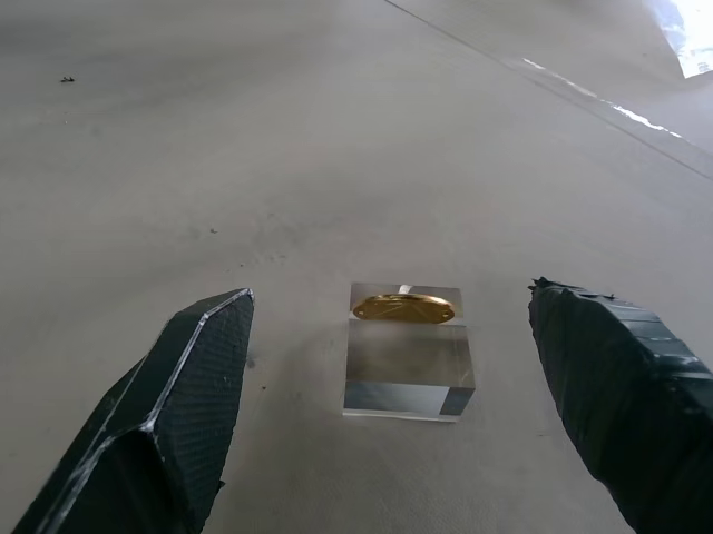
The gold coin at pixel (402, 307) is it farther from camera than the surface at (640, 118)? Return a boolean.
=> false
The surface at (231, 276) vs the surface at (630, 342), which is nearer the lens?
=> Checking the surface at (231, 276) against the surface at (630, 342), the one with less depth is the surface at (630, 342).
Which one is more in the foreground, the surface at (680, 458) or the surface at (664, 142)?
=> Checking the surface at (680, 458) against the surface at (664, 142), the one with less depth is the surface at (680, 458).
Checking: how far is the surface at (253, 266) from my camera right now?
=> The z-distance from the camera to the surface at (253, 266) is 0.146m.
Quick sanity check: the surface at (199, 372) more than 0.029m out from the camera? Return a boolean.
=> true
